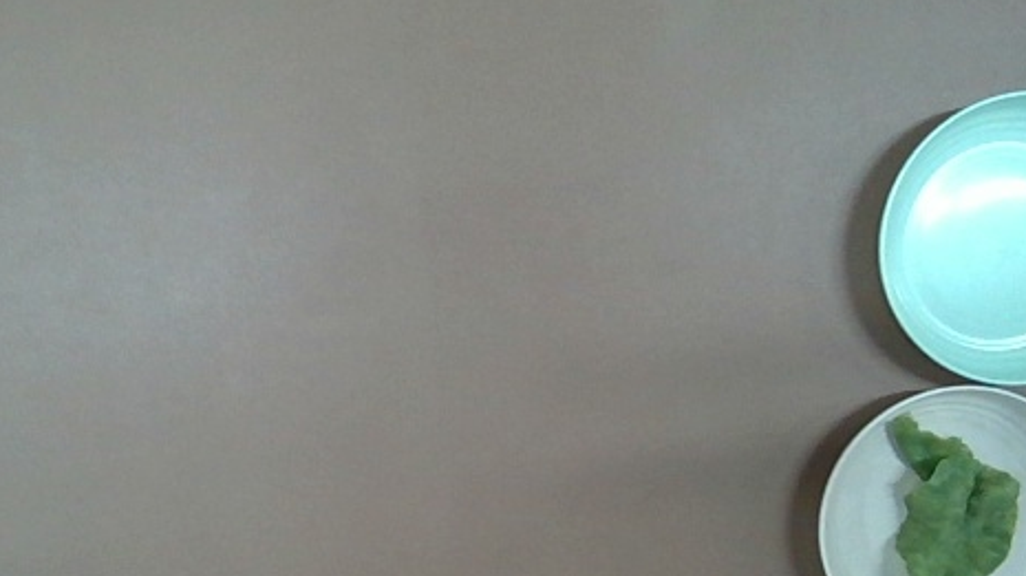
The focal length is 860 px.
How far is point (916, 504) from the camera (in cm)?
60.4
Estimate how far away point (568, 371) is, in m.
0.611
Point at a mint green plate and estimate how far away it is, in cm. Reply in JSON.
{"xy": [1013, 215], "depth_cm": 59.4}
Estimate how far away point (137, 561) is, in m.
0.625
